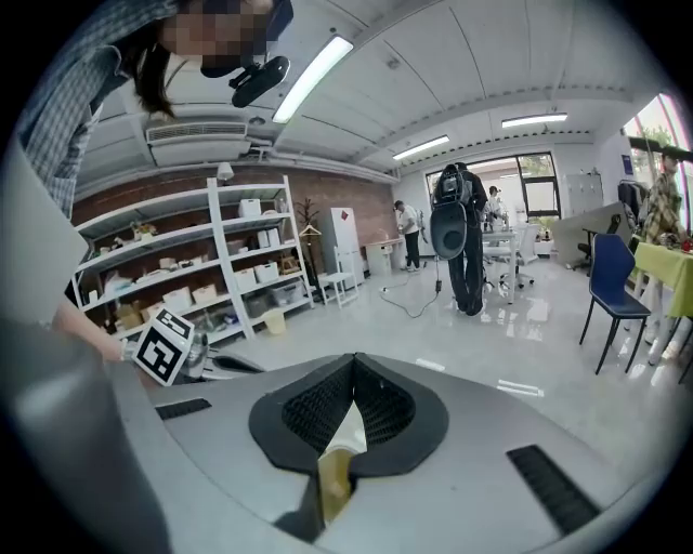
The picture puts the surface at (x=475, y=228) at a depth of 1.2 m.
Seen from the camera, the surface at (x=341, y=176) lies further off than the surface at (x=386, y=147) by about 0.7 m.
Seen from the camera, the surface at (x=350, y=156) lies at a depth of 3.3 m.
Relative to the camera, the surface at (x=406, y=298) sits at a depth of 2.3 m.
